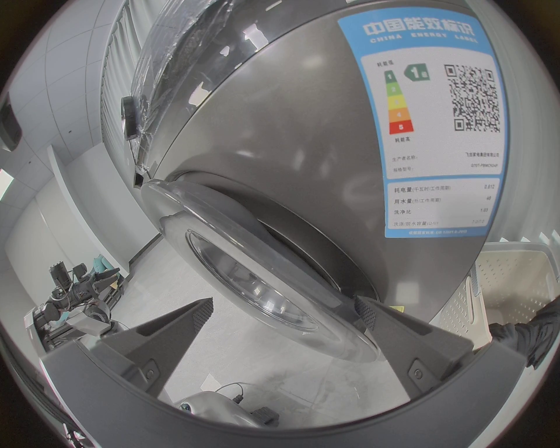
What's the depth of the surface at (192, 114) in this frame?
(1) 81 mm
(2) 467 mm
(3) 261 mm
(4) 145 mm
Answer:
1
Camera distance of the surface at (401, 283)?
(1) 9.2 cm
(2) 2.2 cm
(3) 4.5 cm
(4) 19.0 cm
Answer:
1
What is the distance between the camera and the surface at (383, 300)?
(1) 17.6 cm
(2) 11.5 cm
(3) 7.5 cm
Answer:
2
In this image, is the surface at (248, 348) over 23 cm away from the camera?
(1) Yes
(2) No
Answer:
1
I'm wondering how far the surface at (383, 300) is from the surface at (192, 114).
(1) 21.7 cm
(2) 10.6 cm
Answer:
1
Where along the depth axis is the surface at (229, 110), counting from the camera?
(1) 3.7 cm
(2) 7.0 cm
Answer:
2
